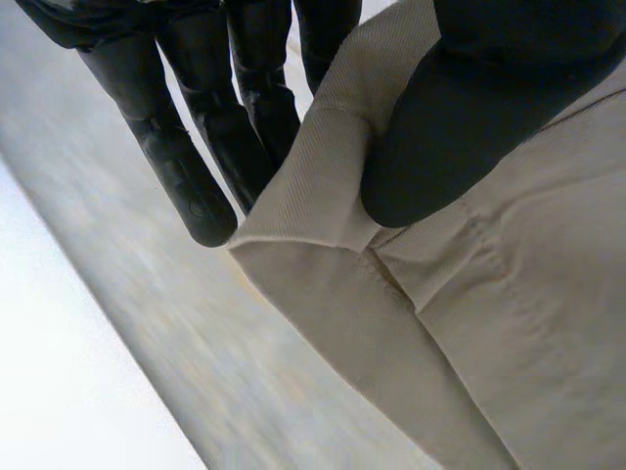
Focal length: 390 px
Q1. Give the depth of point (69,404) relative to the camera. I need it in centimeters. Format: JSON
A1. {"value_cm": 59.4}

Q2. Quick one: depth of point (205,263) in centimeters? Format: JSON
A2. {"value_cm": 64.0}

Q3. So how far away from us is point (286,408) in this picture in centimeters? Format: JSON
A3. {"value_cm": 56.3}

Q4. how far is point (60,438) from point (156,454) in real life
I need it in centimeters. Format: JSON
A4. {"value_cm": 14.1}

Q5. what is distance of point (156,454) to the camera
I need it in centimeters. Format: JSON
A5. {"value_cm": 58.3}

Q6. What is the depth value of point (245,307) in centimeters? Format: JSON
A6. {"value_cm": 60.8}

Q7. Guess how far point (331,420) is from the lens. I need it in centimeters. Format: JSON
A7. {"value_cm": 54.5}

